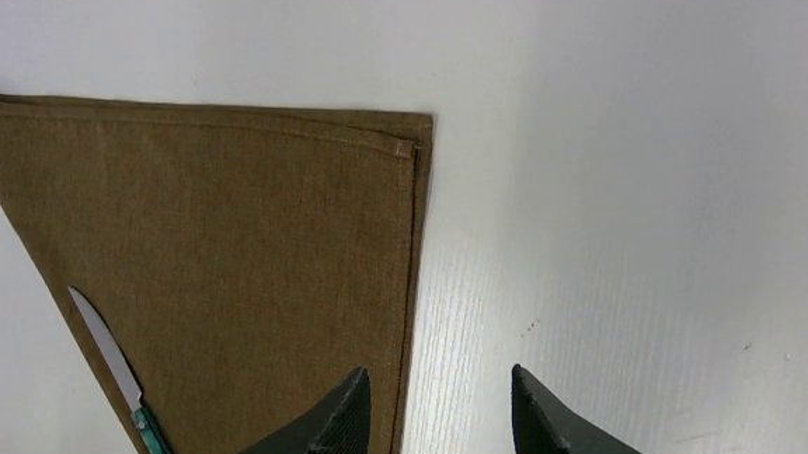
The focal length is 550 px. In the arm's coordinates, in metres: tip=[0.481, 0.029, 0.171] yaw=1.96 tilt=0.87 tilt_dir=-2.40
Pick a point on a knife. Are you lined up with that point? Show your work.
Knife: at (119, 366)
Where the gripper would land if it went straight down: (551, 319)
Offset right in the image: about -0.336 m
Offset up in the image: about -0.049 m
Image right, in the arm's axes = (cos(yaw), sin(yaw)) = (cos(1.96), sin(1.96)) = (-0.379, 0.925)
Image up, in the arm's axes = (-sin(yaw), cos(yaw)) = (-0.925, -0.379)
Move = offset right * image right + offset up * image up = -0.336 * (-0.379, 0.925) + (-0.049) * (-0.925, -0.379) = (0.173, -0.292) m
Goal = tip + move = (0.481, 0.029) + (0.173, -0.292) = (0.654, -0.263) m
Length of the move = sqrt(0.173^2 + (-0.292)^2) = 0.339 m
Lined up (within 0.02 m)? 0.339 >= 0.02, so no
